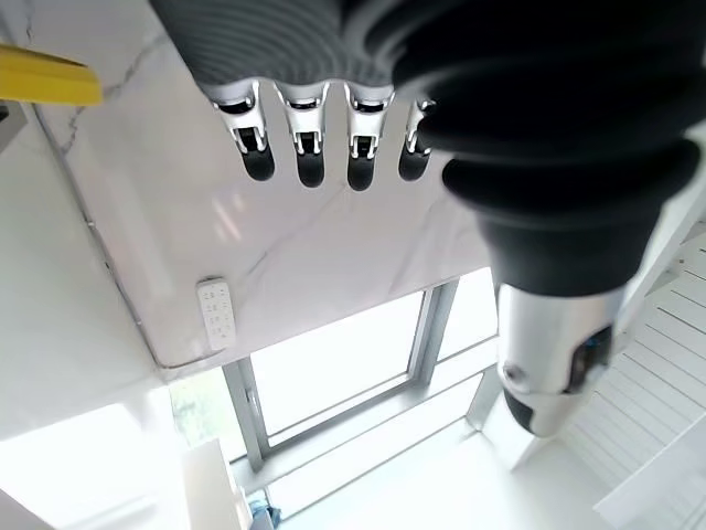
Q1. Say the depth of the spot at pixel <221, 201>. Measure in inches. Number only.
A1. 28.3

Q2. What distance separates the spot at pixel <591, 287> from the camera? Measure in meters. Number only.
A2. 0.065

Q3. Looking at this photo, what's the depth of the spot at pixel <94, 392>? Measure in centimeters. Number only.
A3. 62.7

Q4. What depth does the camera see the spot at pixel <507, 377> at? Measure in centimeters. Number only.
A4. 8.7

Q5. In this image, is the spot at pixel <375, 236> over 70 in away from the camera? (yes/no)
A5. No

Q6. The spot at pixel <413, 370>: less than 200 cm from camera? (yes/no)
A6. Yes

